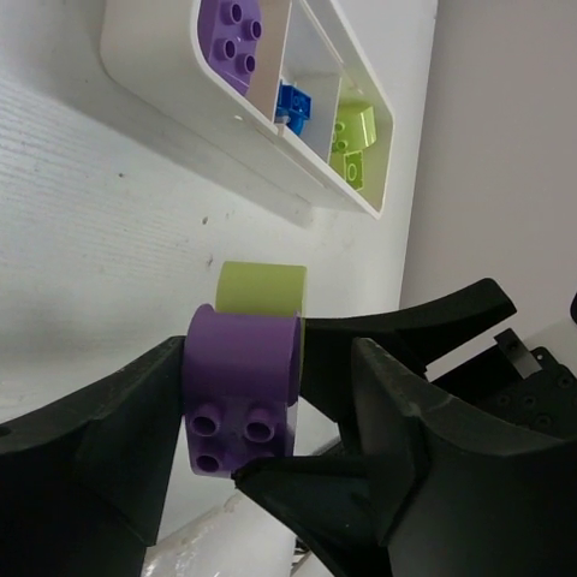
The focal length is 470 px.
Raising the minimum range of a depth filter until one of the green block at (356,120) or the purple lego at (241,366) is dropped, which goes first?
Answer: the purple lego
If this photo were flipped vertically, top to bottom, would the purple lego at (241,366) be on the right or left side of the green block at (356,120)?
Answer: left
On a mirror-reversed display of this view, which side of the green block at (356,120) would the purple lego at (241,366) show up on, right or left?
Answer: right
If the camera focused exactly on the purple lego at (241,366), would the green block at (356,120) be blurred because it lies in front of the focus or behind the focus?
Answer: behind the focus
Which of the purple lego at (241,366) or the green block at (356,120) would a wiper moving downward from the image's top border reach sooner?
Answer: the green block
